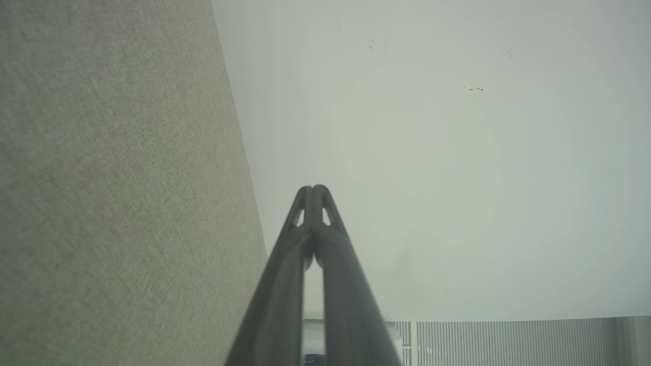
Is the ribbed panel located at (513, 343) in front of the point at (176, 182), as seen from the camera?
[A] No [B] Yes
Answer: [A] No
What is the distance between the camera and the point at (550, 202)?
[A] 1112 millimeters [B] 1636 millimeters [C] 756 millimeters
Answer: [C] 756 millimeters
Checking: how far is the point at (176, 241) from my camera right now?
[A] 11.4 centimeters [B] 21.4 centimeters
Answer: [B] 21.4 centimeters
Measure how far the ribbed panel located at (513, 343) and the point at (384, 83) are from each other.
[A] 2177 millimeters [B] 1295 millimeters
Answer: [B] 1295 millimeters
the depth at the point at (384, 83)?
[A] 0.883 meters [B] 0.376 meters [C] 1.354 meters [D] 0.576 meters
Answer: [D] 0.576 meters
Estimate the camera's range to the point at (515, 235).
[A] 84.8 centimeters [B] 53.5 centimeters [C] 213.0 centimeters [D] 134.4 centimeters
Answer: [A] 84.8 centimeters
